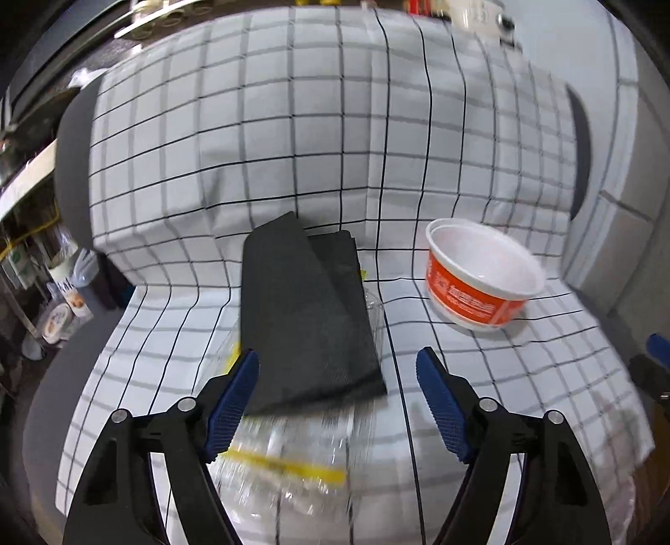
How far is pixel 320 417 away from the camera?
0.581 ft

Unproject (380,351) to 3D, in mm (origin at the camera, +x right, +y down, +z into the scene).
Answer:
(40, 60, 233)

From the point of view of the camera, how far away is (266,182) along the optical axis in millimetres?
229

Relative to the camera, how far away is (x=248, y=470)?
0.472 ft

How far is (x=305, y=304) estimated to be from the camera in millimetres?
186

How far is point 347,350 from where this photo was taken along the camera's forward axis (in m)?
0.16

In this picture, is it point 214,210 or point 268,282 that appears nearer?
point 268,282

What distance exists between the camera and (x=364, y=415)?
0.18 metres

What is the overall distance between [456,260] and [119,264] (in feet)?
1.50

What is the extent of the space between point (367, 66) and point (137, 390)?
1.304ft

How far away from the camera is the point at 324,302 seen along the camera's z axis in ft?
0.60

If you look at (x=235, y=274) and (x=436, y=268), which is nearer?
(x=436, y=268)

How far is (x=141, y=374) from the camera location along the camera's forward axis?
207mm

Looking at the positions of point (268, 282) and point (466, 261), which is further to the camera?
point (466, 261)

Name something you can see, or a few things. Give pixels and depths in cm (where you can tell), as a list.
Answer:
- folded black cloth [305, 315]: 18.1 cm
- crumpled clear plastic bottle [289, 465]

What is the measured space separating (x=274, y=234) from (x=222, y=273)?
107 millimetres

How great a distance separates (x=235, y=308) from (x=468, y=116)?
1.166 ft

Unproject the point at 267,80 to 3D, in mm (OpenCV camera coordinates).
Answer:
(-65, -191, 179)
